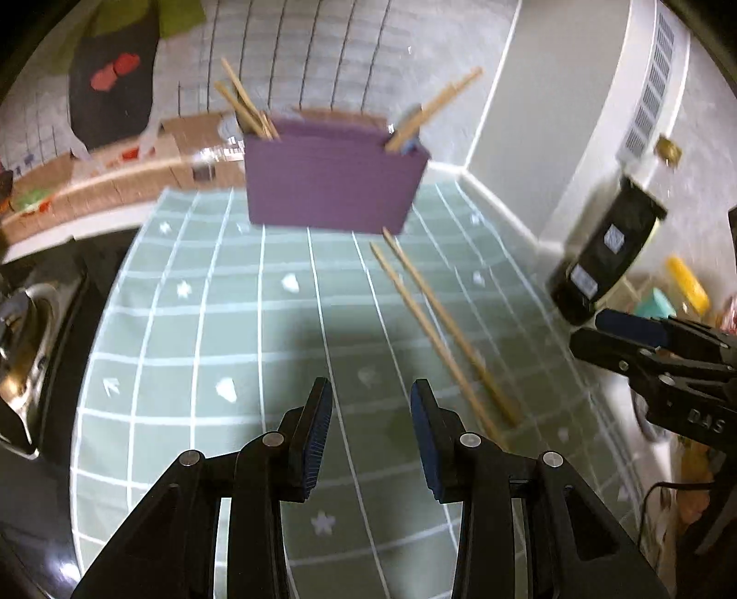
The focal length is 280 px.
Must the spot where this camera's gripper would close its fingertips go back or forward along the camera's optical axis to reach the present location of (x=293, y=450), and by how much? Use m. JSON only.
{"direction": "back", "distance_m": 0.058}

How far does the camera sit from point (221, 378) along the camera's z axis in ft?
0.566

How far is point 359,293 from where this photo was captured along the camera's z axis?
0.249 meters

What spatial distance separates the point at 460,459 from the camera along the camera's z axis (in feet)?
0.224

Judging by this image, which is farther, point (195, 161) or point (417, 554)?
point (195, 161)

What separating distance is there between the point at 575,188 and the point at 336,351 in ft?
0.997

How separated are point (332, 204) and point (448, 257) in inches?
5.61

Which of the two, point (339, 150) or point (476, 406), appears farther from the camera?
point (339, 150)

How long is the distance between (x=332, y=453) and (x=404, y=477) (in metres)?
0.046

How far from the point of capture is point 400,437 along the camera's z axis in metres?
0.171

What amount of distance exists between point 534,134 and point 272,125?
31.3 centimetres

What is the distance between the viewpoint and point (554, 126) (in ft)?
0.732

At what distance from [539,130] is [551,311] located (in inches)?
8.73

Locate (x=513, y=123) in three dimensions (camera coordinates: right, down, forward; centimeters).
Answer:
(19.3, -25.3, 28.3)

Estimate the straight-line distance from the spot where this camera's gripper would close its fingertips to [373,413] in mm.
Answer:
59

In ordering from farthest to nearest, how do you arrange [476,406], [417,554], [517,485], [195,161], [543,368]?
[195,161]
[543,368]
[476,406]
[417,554]
[517,485]

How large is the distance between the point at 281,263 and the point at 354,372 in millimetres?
128

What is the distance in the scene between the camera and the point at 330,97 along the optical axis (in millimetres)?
281

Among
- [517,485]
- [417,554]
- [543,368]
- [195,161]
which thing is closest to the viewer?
[517,485]

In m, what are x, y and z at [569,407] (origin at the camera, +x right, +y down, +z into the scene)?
(0.183, 0.088, 0.202)

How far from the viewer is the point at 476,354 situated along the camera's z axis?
0.753 ft

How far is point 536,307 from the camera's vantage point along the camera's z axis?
27.2 cm

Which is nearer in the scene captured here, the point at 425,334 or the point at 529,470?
the point at 529,470

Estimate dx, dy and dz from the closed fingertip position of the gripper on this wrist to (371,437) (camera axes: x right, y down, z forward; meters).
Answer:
(0.001, 0.045, 0.037)

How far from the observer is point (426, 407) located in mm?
92

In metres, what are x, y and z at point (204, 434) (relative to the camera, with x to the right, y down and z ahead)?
(-0.104, 0.077, 0.144)

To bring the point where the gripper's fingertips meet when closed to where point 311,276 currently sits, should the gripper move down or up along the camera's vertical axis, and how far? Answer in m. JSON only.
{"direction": "up", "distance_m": 0.066}
